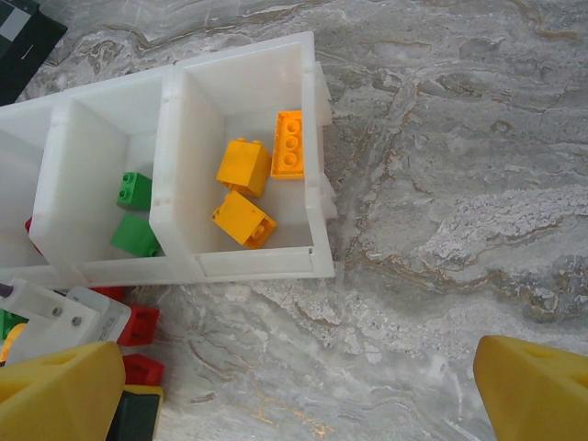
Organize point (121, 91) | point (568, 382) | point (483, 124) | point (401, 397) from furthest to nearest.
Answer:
point (121, 91), point (483, 124), point (401, 397), point (568, 382)

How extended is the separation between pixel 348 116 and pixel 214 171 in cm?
13.3

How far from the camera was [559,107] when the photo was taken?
27.9 cm

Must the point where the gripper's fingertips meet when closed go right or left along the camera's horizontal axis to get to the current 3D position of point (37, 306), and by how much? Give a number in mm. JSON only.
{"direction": "left", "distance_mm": 165}

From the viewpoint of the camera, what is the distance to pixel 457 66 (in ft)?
1.02

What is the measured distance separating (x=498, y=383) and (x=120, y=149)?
1.308 ft

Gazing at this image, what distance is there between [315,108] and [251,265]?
0.414 ft

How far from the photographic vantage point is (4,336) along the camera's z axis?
34.1 centimetres

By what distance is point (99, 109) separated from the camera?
344 millimetres

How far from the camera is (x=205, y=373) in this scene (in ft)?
1.01

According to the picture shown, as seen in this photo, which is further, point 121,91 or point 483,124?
point 121,91

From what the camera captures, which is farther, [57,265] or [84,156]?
[84,156]

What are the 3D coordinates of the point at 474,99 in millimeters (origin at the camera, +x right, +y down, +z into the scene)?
(151, -102, 299)

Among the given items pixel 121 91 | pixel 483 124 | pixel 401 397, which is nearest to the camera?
pixel 401 397

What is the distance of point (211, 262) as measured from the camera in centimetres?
28.1

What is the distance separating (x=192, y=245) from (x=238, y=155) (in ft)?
0.29

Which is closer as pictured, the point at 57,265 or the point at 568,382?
the point at 568,382

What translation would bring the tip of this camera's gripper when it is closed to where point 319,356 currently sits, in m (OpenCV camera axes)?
(0.018, 0.072, 0.191)

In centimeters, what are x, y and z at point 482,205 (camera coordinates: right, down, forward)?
(14.5, -1.2, 27.7)

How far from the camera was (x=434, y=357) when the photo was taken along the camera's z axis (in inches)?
10.25

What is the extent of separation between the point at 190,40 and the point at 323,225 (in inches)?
12.03

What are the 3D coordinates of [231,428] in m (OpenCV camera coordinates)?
(-0.052, 0.169, 0.290)

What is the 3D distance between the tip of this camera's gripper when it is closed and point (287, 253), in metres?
0.17

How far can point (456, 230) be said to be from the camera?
0.28 metres

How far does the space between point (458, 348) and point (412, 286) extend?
5.4 centimetres

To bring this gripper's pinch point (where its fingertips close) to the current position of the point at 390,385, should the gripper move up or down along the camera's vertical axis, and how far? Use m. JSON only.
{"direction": "down", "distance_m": 0.087}

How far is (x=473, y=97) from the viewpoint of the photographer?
0.985 ft
